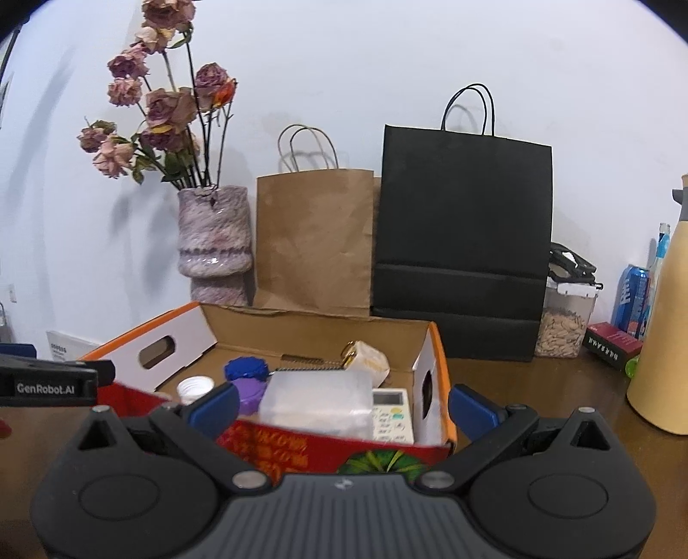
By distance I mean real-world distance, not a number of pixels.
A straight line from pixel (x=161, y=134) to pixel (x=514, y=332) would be 59 cm long.
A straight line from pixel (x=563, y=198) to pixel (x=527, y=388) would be 36 cm long.
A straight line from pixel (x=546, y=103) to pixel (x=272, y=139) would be 52 cm long.
